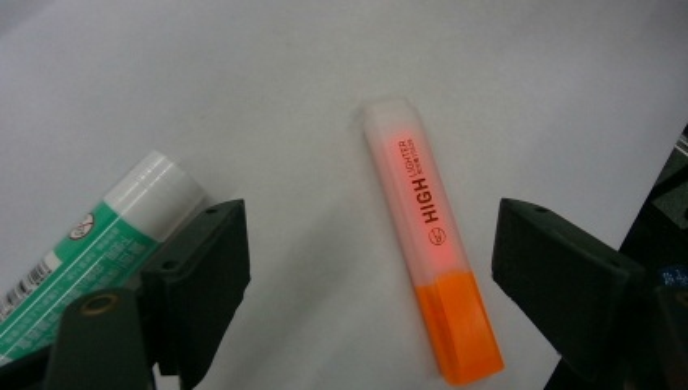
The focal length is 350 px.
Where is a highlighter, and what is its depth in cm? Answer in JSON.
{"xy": [430, 244], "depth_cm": 14.3}
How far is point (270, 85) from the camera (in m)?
0.166
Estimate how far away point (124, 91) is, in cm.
15.5
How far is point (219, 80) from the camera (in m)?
0.163
